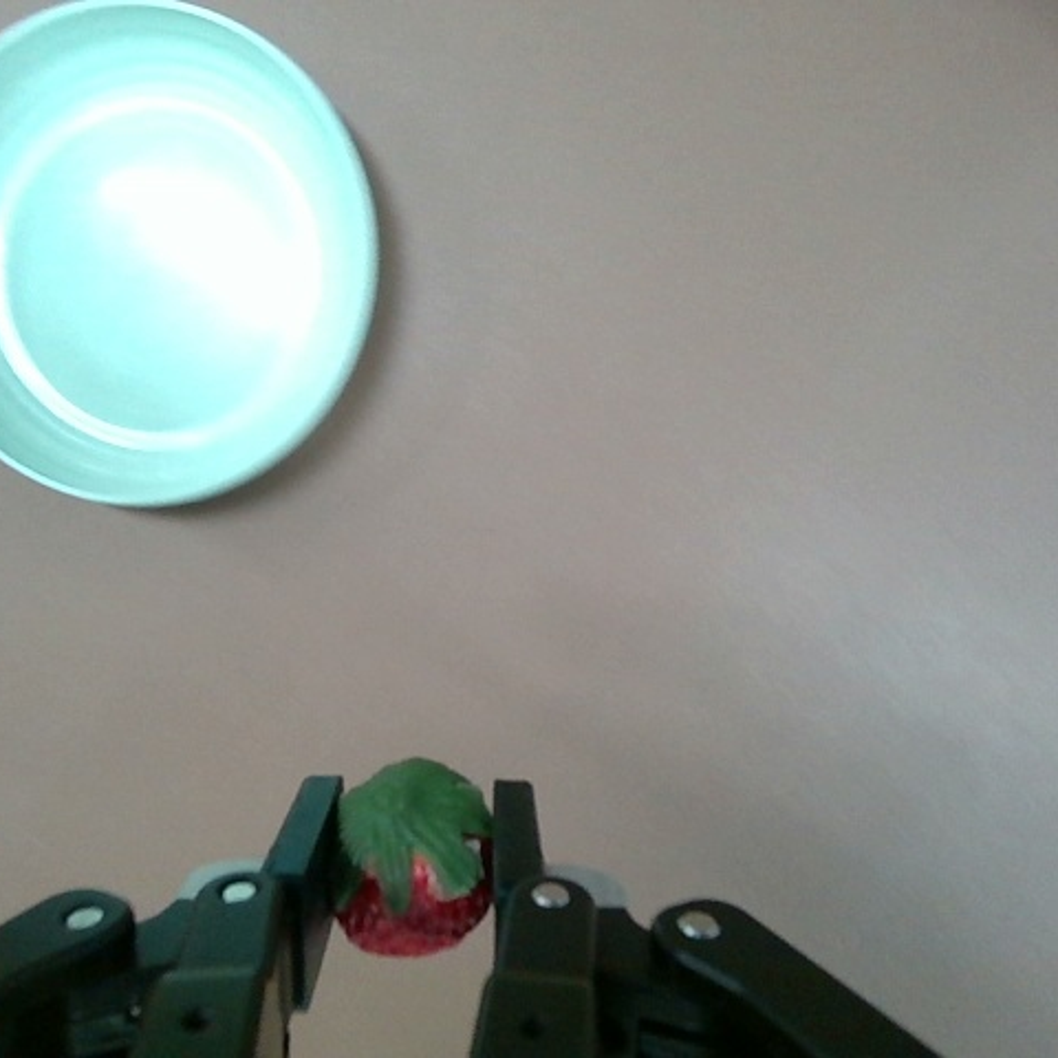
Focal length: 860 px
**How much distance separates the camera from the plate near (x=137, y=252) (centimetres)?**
It's 36.0 cm away.

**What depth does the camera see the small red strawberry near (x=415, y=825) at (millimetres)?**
It's roughly 135 mm from the lens.

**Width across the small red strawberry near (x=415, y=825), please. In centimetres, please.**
Something like 2.3 cm.

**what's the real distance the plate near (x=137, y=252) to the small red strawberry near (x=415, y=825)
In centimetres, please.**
They're about 30.9 cm apart.

